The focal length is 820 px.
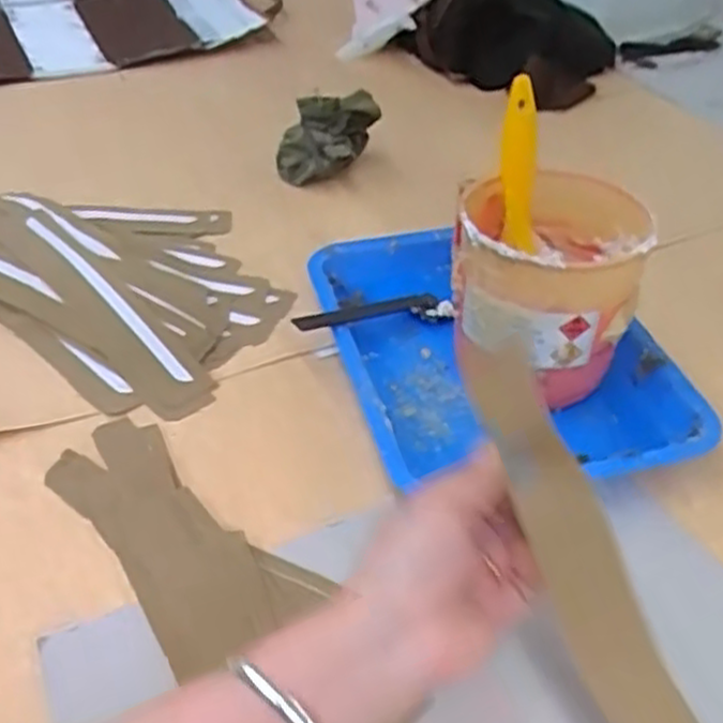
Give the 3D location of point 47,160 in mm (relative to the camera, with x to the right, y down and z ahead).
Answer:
(-393, -251, 1026)

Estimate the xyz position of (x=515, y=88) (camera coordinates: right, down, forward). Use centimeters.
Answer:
(9.7, -17.2, 52.7)

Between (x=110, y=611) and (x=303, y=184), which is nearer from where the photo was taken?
(x=110, y=611)

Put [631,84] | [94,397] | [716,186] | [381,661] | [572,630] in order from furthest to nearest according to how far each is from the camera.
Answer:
1. [631,84]
2. [716,186]
3. [94,397]
4. [572,630]
5. [381,661]

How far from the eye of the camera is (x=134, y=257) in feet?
2.20

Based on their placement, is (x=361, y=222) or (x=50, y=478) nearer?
(x=50, y=478)

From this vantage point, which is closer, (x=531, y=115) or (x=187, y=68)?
(x=531, y=115)

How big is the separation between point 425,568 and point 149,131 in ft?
2.79

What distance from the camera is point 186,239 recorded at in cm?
72.0

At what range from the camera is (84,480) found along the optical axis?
1.676 ft

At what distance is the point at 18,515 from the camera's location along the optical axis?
1.596 feet

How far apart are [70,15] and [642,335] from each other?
83.4 cm

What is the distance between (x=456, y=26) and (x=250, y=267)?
0.43 meters

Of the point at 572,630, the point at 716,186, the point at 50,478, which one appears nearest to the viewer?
the point at 572,630

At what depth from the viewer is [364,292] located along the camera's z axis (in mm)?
664

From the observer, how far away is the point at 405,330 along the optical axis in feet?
2.08

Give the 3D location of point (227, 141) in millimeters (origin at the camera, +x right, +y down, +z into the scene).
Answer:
(-175, -286, 1077)

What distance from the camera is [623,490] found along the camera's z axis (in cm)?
50.3

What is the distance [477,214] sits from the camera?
22.78 inches

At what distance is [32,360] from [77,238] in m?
0.12

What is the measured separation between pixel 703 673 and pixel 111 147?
0.90 m

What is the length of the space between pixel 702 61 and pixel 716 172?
11.34 inches

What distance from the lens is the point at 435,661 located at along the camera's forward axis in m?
0.33
